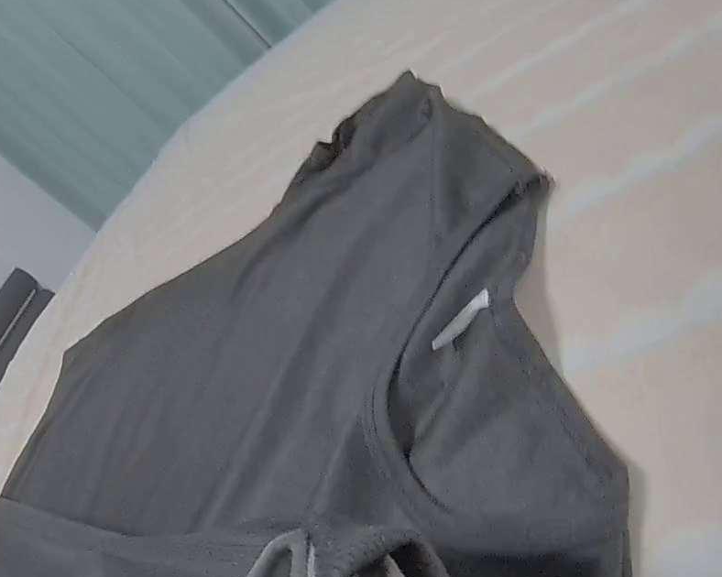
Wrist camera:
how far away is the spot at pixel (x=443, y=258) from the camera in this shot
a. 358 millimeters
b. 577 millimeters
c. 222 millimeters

c

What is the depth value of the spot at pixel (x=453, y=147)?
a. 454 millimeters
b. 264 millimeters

b

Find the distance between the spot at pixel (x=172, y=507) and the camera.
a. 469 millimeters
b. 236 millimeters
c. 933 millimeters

b

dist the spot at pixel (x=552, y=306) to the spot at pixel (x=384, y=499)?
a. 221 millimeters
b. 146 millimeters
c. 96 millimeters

c

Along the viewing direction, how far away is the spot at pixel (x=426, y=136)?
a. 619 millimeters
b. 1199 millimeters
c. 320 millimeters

c

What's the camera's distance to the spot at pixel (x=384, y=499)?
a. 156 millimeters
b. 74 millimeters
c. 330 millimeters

a

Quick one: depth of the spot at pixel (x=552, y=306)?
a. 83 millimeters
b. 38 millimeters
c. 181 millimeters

c

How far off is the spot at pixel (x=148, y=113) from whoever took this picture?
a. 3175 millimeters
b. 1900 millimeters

b

